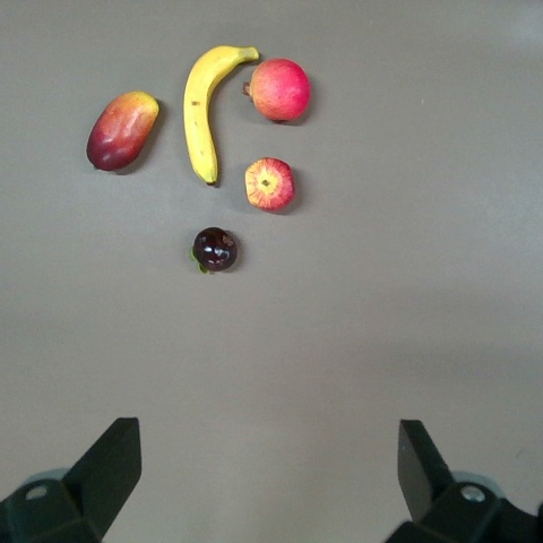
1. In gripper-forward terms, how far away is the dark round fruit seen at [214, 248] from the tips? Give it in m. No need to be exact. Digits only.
0.43
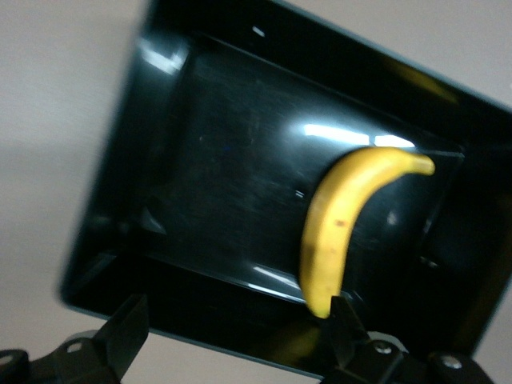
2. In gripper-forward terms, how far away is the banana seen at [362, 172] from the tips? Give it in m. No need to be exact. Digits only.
0.13
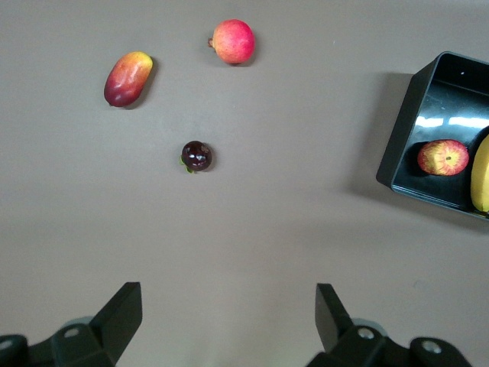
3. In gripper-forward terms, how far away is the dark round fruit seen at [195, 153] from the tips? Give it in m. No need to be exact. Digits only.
0.42
